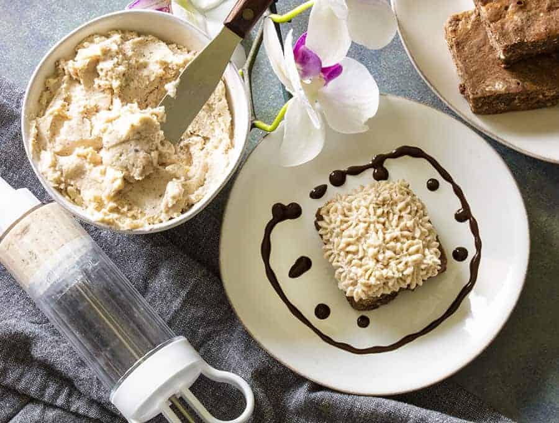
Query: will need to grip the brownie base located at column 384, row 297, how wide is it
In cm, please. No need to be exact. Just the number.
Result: 7
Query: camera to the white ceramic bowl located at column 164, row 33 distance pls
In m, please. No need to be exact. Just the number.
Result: 0.55
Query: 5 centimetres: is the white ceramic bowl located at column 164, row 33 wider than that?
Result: Yes
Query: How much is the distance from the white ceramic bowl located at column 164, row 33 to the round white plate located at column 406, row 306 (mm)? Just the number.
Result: 210
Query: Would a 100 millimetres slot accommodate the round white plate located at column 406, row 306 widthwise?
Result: No
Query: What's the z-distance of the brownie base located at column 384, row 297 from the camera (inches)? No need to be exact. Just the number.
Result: 23
